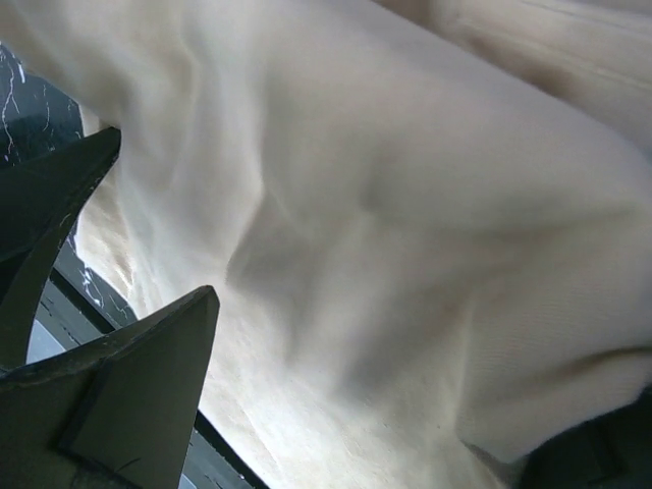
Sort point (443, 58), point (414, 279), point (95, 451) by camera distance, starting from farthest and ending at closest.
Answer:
point (414, 279) > point (443, 58) > point (95, 451)

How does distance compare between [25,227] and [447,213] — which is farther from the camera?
[25,227]

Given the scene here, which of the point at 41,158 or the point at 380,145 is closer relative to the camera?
the point at 380,145

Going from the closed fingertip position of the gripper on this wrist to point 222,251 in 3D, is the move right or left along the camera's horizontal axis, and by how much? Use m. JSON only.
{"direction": "left", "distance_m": 0.045}

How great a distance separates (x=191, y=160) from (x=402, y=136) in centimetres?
10.0

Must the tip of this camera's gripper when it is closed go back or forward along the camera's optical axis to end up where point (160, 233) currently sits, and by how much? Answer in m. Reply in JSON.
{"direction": "forward", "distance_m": 0.048}

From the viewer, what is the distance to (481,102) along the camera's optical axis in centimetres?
8.9

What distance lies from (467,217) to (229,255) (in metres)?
0.11

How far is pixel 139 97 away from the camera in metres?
0.17

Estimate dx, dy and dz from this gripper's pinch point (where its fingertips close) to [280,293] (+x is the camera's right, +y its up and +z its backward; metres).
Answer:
(-0.018, 0.001, -0.011)

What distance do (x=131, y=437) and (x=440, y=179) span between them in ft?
0.30

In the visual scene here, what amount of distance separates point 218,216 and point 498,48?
117mm

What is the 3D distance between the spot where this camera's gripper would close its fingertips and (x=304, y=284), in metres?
0.01

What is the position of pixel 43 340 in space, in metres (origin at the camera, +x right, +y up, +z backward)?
(-0.362, -0.116, -0.499)

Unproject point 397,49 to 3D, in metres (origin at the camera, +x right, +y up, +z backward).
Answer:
(0.017, 0.049, -0.098)

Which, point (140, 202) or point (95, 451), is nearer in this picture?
point (95, 451)

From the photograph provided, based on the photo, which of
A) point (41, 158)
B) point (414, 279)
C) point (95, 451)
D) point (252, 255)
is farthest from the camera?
point (41, 158)

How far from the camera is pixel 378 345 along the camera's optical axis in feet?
0.45

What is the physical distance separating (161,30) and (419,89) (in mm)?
100

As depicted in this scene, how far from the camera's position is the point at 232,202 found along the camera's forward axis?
158mm

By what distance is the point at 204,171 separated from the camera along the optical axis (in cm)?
16.2

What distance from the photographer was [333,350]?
148mm

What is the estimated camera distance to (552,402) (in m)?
0.07

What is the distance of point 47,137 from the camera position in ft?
0.86

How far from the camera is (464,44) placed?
0.338 feet

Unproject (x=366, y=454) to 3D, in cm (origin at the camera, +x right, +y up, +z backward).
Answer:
(1.5, -8.5, -16.4)

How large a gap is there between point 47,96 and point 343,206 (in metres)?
0.22
